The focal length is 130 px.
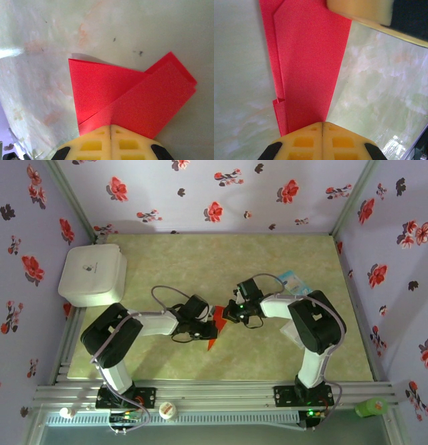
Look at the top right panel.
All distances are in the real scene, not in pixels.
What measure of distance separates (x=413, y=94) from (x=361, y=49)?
0.481 feet

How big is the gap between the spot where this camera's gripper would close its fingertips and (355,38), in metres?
0.065

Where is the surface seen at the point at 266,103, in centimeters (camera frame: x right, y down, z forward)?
(-2.8, 1.2, 6.9)

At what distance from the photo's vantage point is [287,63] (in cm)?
6.9

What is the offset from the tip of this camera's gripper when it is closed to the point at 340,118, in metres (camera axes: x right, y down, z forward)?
(0.014, 0.002, 0.011)

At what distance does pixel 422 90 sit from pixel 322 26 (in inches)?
8.69

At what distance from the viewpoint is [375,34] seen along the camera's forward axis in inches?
4.29

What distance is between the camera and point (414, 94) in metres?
0.196

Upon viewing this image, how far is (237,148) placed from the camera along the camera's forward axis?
0.065 meters

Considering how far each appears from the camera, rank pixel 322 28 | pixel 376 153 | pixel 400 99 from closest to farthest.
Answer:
pixel 376 153 → pixel 322 28 → pixel 400 99

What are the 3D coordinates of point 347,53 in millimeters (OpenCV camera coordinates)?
(19, -19, 95)

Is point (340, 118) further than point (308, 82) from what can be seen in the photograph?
Yes

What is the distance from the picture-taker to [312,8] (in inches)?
2.72

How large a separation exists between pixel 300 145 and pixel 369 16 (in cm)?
7.1

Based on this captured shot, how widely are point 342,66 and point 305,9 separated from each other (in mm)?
45

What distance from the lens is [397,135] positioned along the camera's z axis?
0.631 feet

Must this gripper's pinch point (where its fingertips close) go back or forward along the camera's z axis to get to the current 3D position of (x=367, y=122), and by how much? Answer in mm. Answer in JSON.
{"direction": "forward", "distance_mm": 38}

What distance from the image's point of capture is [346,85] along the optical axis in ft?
0.335

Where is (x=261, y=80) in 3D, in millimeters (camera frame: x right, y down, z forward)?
(-29, 0, 64)

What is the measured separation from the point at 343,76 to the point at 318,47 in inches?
1.26

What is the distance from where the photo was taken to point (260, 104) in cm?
6.7

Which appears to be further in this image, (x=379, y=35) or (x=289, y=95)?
(x=379, y=35)

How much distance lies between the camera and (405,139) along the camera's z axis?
21.7 cm

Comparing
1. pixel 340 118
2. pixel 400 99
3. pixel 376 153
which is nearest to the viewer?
pixel 376 153

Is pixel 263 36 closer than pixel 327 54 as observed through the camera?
Yes

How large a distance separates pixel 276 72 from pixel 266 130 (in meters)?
0.032

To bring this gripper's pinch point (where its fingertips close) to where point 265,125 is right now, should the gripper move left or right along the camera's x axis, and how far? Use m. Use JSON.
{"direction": "left", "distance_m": 0.031}
